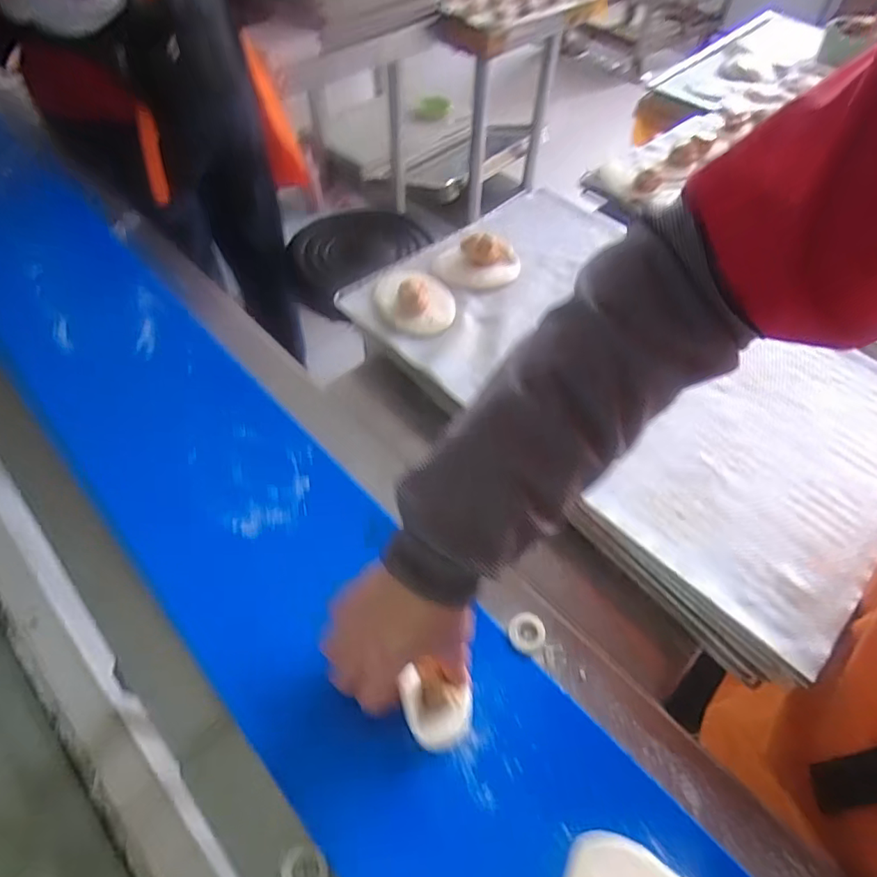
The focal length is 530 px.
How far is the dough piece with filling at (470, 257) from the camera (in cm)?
67.8
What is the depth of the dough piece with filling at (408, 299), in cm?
63.7
